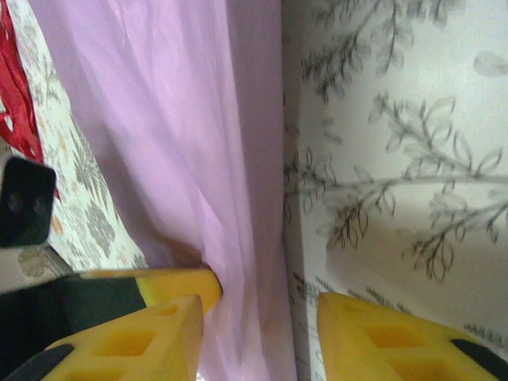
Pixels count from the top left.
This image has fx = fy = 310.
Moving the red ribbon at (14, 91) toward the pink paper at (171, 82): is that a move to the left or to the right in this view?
right
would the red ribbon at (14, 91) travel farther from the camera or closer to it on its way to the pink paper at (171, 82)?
closer
